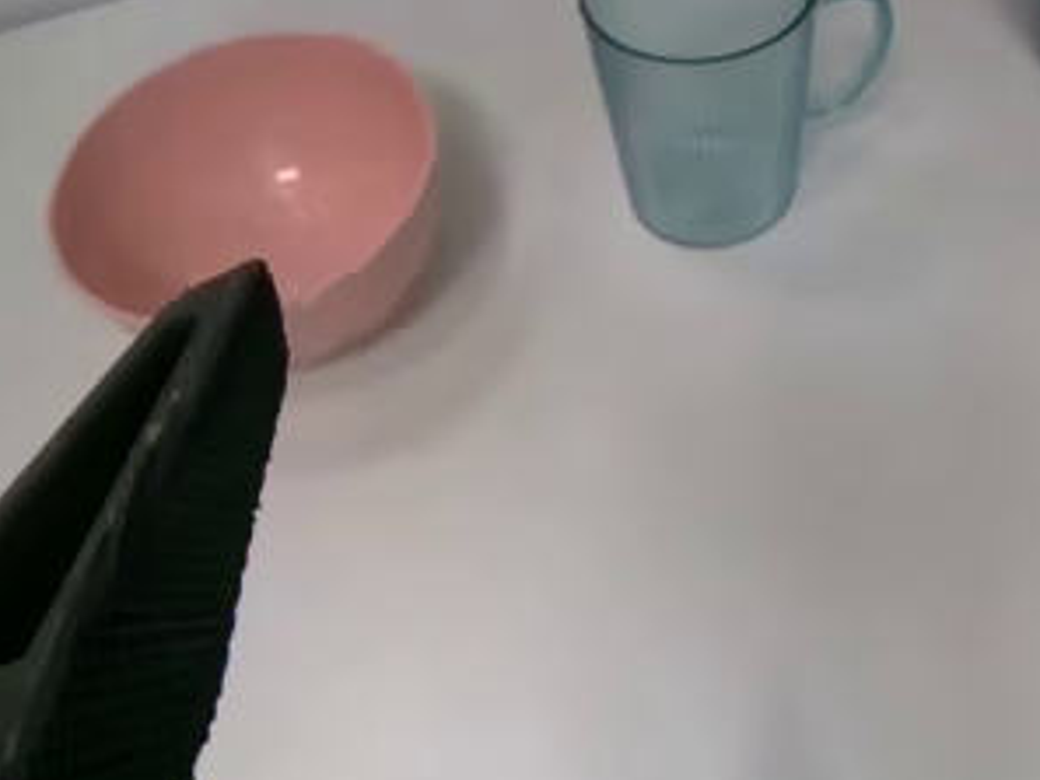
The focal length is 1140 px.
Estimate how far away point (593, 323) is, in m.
0.452
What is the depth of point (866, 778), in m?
0.342
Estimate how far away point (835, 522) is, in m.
0.391
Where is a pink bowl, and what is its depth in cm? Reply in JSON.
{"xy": [246, 180], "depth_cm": 49.1}
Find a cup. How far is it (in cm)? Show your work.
Location: (709, 75)
Opposite edges: (590, 41), (802, 104)
Size in the image = sqrt((802 - 590)^2 + (104 - 41)^2) = 221 px
Actual size ≈ 8.0 cm
Distance from the camera = focal length * actual size / size in the image = 1140 * 8.0 / 221 = 41.3 cm
